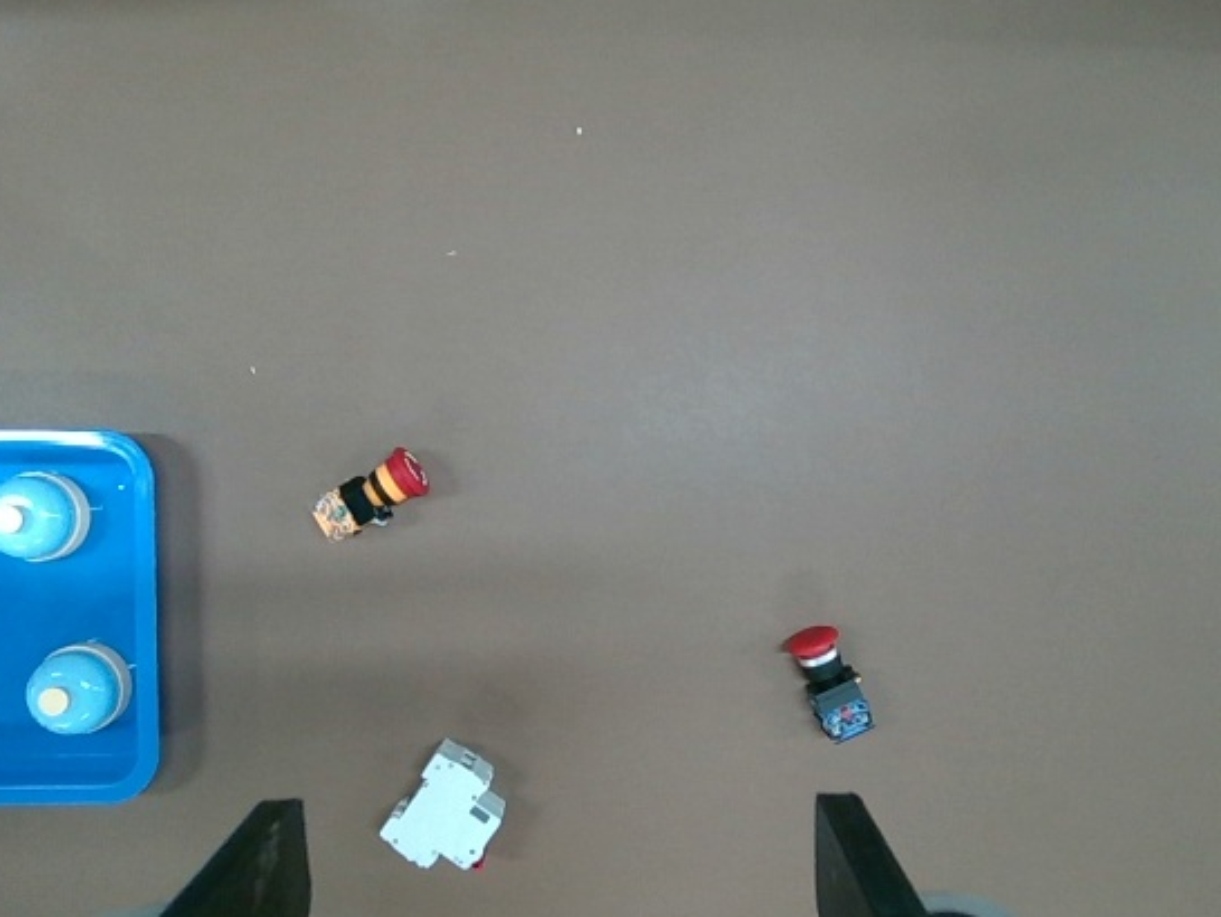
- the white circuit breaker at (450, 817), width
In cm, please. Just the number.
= 6.0
